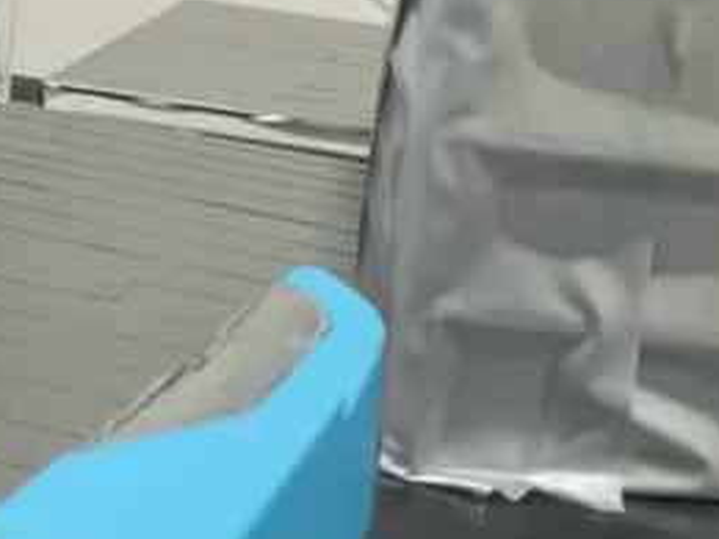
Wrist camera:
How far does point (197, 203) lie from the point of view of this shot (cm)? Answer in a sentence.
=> The distance between the lens and point (197, 203) is 38.4 centimeters.
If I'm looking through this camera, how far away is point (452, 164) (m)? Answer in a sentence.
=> Looking through the camera, point (452, 164) is about 0.224 meters away.
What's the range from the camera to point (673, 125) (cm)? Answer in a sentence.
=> From where the picture was taken, point (673, 125) is about 22.5 centimeters away.
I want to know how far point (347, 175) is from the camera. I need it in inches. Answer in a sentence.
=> Point (347, 175) appears at a camera distance of 16.8 inches.
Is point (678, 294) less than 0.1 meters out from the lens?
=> No.
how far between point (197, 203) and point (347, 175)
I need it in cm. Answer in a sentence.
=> Going straight from point (197, 203) to point (347, 175) covers 6.6 centimeters.
